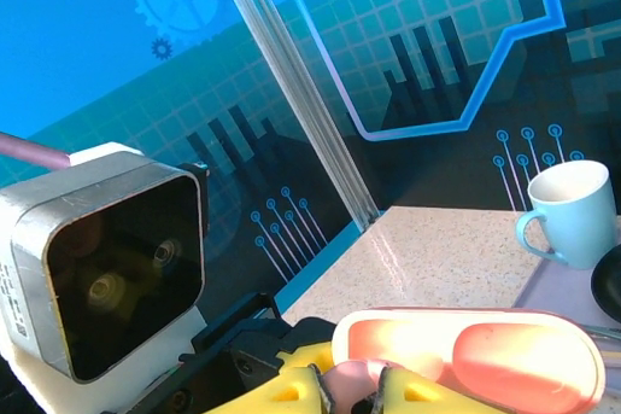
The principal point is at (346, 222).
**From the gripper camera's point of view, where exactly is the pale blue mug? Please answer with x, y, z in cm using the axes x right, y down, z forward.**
(23.6, -1.1, 48.7)

